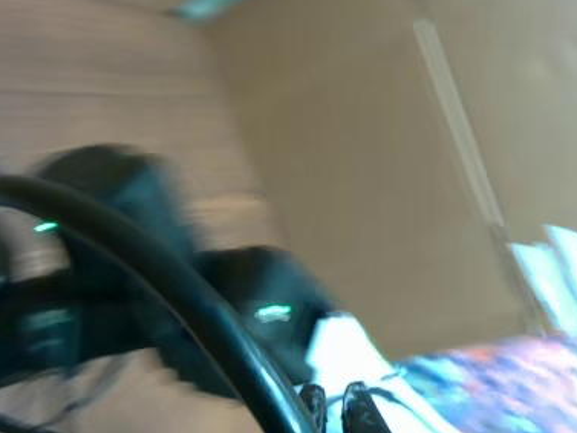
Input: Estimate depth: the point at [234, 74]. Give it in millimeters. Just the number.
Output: 1065
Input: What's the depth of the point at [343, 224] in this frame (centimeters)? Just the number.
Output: 101.3
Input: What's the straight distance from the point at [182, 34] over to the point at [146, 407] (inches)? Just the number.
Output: 28.4
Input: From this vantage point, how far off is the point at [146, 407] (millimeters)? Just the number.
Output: 696
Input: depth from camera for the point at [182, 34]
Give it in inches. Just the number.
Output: 41.2
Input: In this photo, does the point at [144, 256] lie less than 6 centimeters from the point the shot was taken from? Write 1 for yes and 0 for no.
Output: 0
